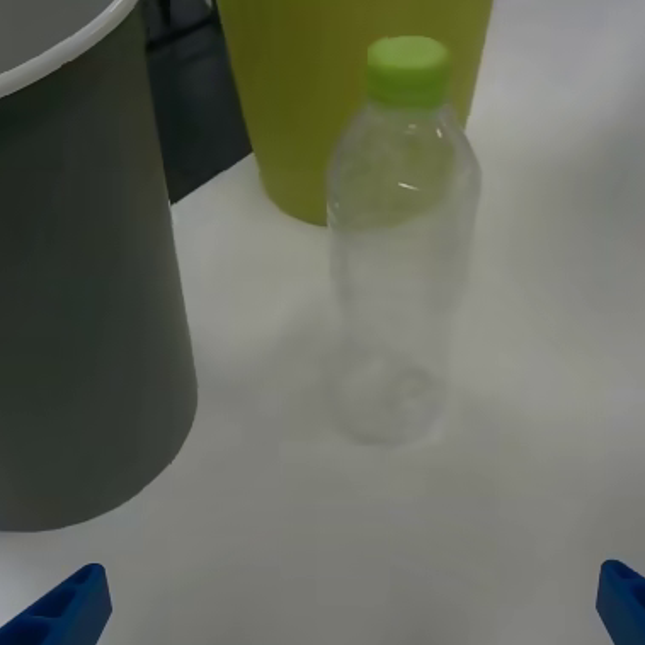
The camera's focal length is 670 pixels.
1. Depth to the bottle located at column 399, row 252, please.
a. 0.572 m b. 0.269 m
b
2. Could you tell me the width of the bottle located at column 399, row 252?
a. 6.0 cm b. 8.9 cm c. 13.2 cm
a
